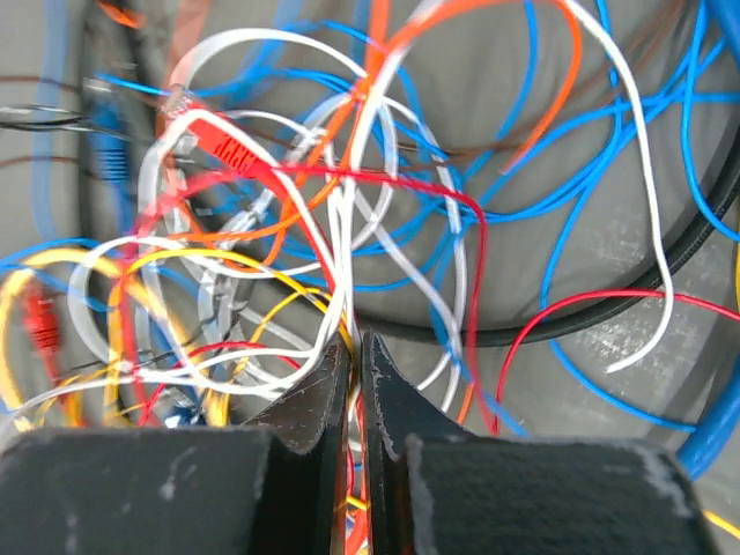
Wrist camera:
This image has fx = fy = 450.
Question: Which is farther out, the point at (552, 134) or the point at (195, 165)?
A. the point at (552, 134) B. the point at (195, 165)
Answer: B.

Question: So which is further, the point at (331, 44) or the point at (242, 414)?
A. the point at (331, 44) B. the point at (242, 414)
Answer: B.

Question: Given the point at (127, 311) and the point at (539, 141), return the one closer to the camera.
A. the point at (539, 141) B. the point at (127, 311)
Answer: A.

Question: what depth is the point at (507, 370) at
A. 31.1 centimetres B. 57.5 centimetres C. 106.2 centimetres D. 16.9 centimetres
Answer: D.

